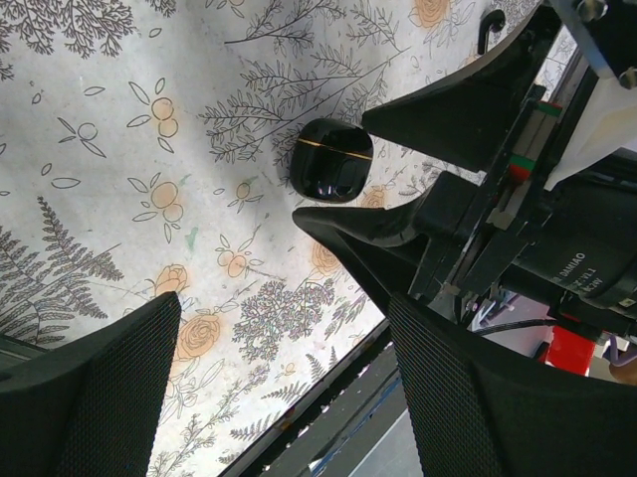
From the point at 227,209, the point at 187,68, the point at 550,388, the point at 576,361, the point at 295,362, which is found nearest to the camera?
the point at 550,388

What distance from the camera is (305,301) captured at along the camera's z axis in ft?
0.933

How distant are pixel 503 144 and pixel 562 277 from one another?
6.4cm

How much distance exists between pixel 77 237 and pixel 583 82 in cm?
18.9

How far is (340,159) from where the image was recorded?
0.743ft

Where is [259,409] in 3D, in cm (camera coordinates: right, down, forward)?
(-4.1, 11.7, 28.8)

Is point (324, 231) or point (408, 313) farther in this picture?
point (324, 231)

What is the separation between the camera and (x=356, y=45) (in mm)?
240

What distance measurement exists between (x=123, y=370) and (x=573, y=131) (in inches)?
5.53

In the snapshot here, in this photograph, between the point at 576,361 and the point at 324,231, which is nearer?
the point at 324,231

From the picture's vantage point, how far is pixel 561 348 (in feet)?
2.741

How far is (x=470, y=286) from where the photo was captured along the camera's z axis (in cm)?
19.0

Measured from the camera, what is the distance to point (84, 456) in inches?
2.98

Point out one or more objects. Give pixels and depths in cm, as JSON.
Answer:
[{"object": "case", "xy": [331, 160], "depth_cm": 22.4}]

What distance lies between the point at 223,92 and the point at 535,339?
0.793m

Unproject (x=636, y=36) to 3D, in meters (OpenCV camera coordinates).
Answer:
(0.069, -0.044, 0.098)

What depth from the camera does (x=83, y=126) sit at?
15.3 cm

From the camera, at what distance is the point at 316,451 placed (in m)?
0.364
